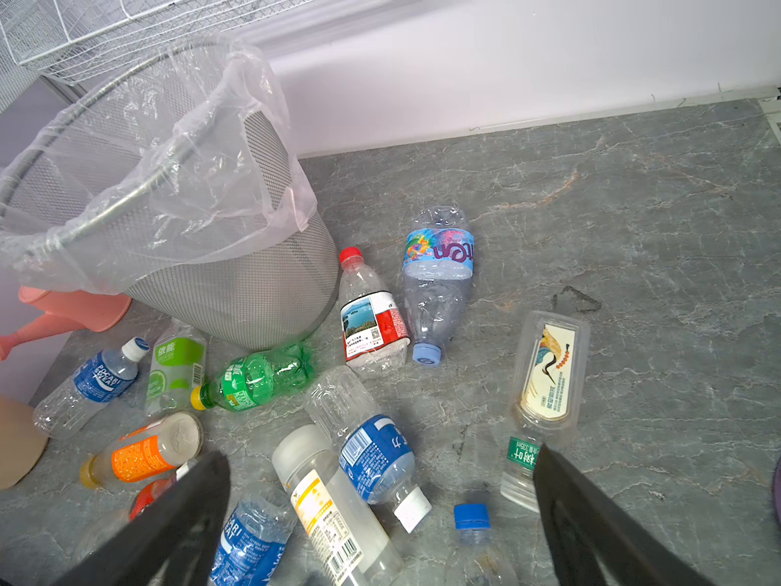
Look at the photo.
> What distance separates the white-capped bottle @ [355, 550] from the camera (cm)?
28.2 cm
> Sideways and up-down adjustment to point the claw at the white-capped bottle @ [355, 550] (cm)?
2.2 cm left, 22.9 cm down
> Do you need to move left to be aligned with the green bottle @ [274, 373]? Reply YES or NO.
YES
> Tell me the along-axis distance from the gripper's tips to the green bottle @ [274, 373]. (in cm)
25.5 cm
